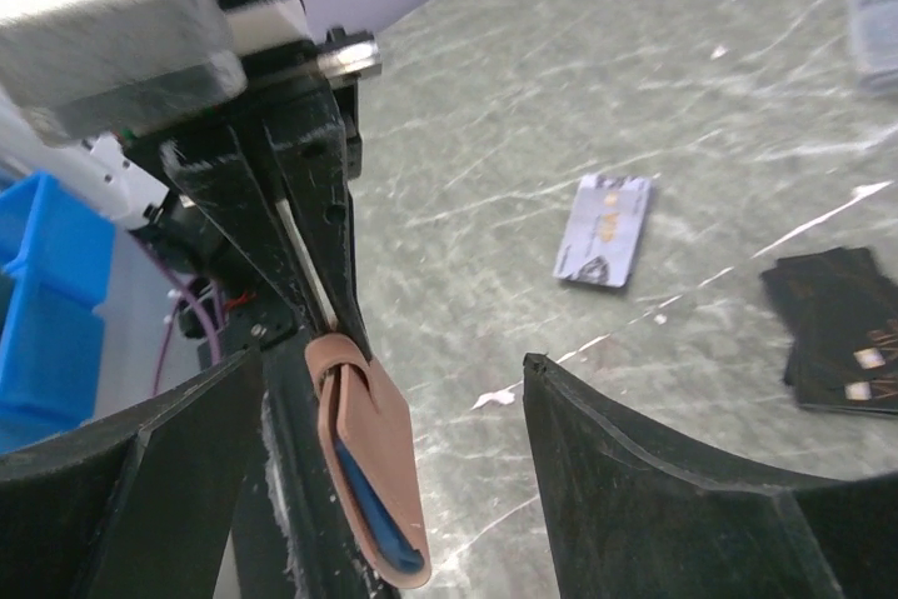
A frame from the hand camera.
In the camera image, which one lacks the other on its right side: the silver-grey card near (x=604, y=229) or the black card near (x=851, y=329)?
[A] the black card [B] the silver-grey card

[A]

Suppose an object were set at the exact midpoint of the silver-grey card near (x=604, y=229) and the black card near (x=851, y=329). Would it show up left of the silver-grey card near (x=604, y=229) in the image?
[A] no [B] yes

[A]

